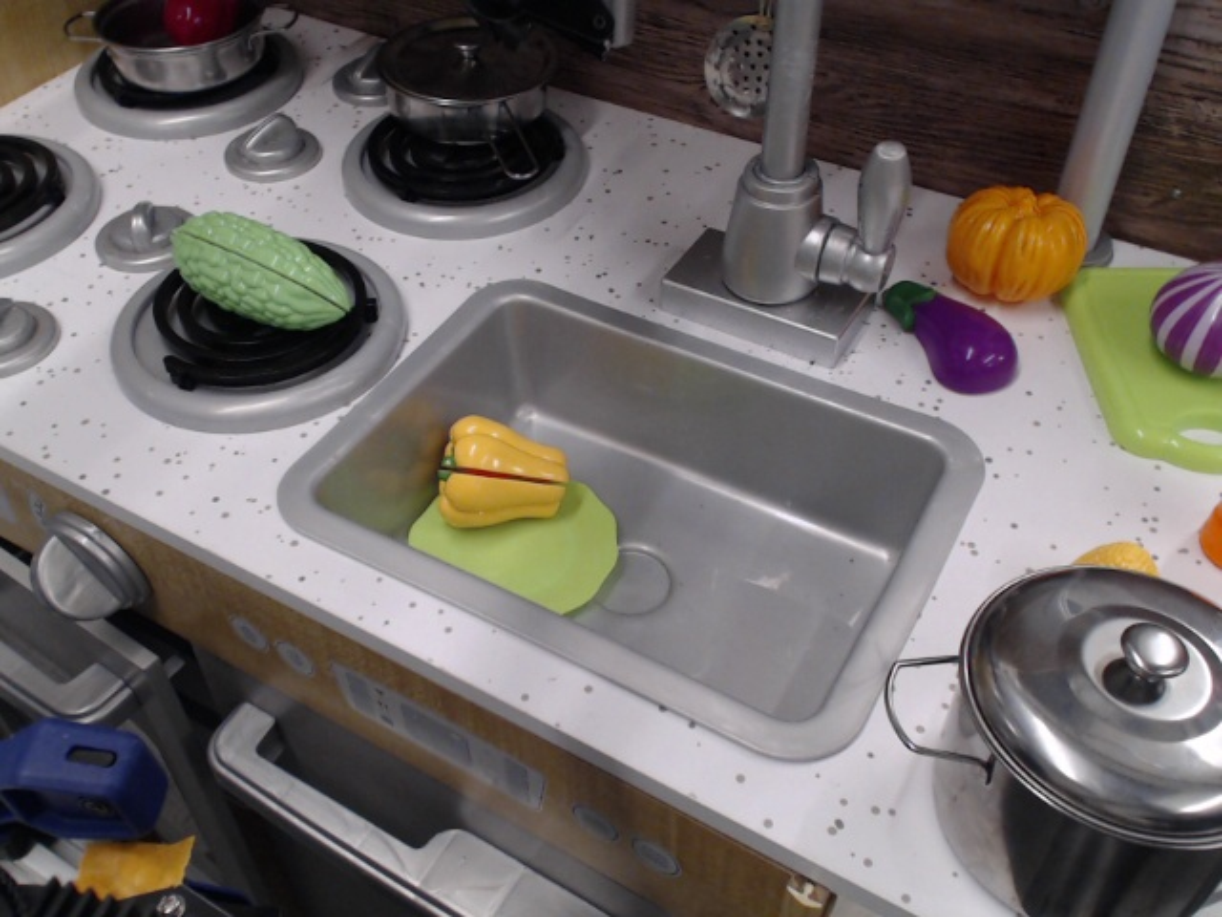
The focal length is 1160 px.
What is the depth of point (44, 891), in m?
0.264
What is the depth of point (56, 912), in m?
0.261
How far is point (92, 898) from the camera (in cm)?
26.3
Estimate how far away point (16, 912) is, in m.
0.260
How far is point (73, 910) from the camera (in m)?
0.261
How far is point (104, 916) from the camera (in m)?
0.260
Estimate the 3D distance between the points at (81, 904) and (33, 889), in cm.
1.2
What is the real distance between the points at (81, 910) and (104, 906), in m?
0.005
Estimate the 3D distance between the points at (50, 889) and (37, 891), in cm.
0.3
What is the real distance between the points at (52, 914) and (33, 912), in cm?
0.4
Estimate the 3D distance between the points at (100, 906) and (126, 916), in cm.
0.7
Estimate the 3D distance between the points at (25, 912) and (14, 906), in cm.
0.3
